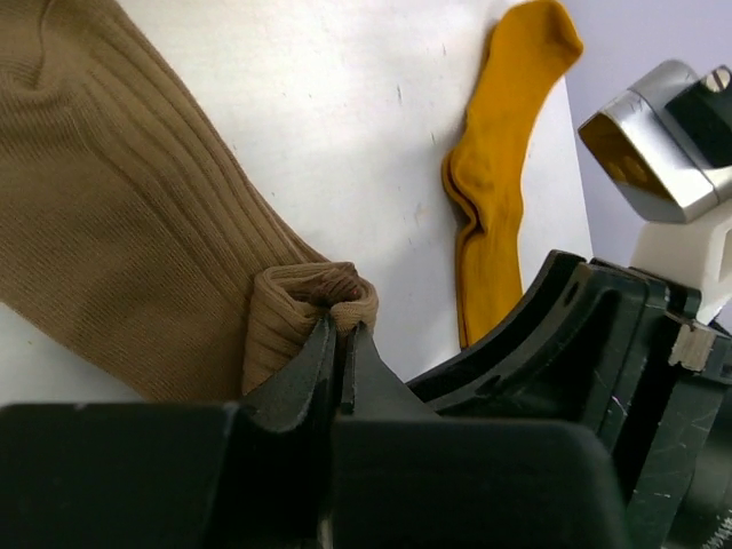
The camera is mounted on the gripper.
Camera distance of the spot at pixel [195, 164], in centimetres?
13.9 cm
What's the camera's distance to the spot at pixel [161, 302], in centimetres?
13.5 cm
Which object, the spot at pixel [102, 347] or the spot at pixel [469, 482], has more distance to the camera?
the spot at pixel [102, 347]
